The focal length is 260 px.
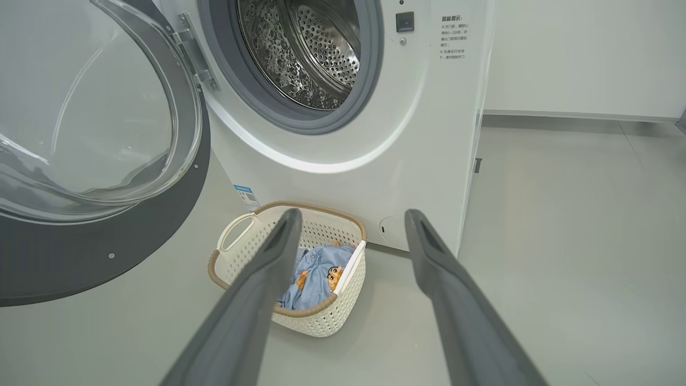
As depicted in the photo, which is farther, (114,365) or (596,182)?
(596,182)

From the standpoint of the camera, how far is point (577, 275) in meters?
0.50

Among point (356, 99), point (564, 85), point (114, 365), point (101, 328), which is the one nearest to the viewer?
point (356, 99)

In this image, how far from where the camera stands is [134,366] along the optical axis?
0.53 meters

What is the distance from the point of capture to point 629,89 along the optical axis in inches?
27.71

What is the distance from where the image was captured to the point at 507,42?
2.482ft

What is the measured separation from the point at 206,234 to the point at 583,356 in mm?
914

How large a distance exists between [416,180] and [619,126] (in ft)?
3.03

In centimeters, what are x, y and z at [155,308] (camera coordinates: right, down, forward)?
(-45.9, 23.7, 63.1)

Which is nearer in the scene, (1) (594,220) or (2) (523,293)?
(2) (523,293)

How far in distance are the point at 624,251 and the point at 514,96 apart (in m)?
0.57

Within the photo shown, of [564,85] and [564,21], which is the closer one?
[564,21]

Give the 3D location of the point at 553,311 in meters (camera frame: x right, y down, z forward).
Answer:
(0.381, 0.180, 0.457)

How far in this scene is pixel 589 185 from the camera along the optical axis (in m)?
0.67

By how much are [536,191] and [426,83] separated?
54.9cm

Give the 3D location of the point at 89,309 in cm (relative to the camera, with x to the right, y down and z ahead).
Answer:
(-66.6, 25.6, 66.1)

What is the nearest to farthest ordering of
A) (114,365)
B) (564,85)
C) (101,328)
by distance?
1. (114,365)
2. (101,328)
3. (564,85)

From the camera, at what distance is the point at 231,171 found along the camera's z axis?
0.66m

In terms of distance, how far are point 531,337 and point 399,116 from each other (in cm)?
43.4

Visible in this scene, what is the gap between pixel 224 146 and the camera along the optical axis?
609 mm

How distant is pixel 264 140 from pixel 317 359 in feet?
1.47

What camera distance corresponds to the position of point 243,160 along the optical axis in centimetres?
61.0

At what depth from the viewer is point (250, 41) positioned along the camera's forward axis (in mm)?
518
